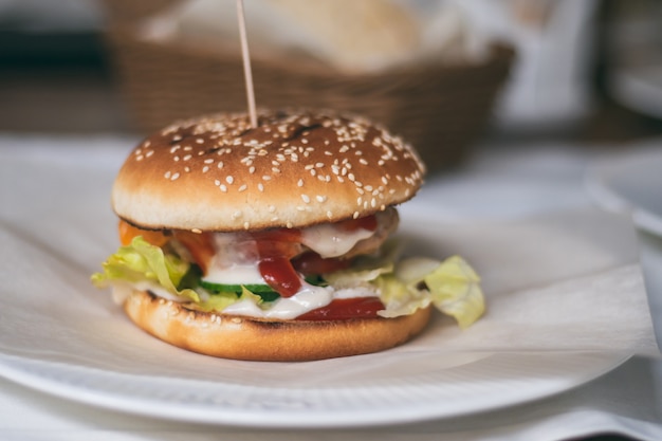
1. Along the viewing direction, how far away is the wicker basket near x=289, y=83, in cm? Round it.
I'd say 63 cm.
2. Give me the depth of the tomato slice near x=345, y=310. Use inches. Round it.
About 17 in from the camera.
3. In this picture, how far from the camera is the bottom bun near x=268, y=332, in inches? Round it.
It's about 16 in away.
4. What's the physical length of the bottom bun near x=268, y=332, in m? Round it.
0.10 m.
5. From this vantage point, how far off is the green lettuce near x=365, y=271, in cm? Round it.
Looks like 45 cm.
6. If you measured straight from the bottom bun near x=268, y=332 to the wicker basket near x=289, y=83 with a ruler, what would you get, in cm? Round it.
I'd say 25 cm.
